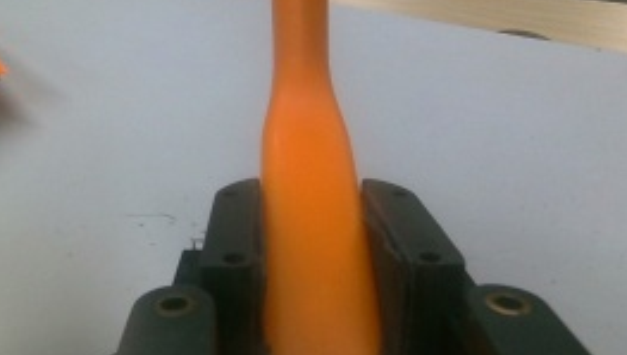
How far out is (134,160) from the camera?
0.272 meters

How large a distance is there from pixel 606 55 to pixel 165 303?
12.42 inches

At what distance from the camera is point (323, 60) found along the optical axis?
0.521 feet

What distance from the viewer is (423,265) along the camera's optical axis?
0.255ft

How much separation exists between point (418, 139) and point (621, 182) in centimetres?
9.0

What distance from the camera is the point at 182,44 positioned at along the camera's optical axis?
359 millimetres

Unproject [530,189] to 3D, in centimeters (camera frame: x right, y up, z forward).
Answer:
(9.6, -0.6, 24.0)

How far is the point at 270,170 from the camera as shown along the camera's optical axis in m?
0.121

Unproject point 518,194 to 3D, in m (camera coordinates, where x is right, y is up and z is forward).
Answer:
(0.090, -0.008, 0.238)

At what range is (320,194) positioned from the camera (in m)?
0.109

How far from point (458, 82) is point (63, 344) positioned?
0.793 ft

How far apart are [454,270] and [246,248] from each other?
1.25 inches

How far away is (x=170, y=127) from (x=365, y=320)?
229 millimetres

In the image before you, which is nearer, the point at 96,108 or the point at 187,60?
the point at 96,108

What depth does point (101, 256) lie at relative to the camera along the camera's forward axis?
226 millimetres

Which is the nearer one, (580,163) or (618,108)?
(580,163)

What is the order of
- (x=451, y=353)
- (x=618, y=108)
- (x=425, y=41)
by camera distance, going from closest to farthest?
1. (x=451, y=353)
2. (x=618, y=108)
3. (x=425, y=41)

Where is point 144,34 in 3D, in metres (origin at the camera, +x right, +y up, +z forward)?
(-0.125, 0.105, 0.374)

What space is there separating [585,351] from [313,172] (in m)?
0.066

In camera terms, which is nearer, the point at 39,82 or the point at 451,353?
the point at 451,353

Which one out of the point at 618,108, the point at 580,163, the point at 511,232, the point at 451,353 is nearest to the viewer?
the point at 451,353

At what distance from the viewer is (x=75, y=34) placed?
386 millimetres

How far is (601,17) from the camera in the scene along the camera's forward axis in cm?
37.5
